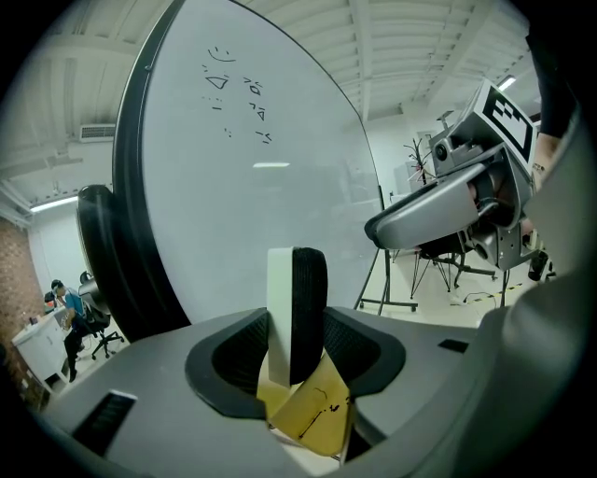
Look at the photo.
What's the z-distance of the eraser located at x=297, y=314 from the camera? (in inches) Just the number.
3.8

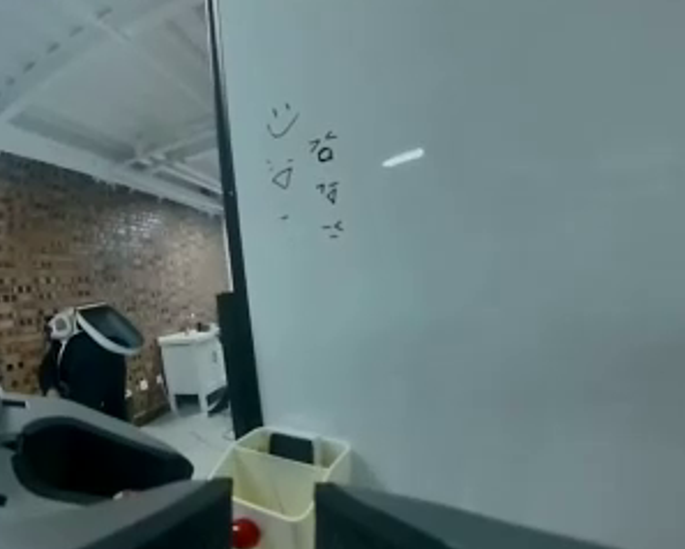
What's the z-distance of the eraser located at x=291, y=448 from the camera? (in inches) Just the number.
13.0

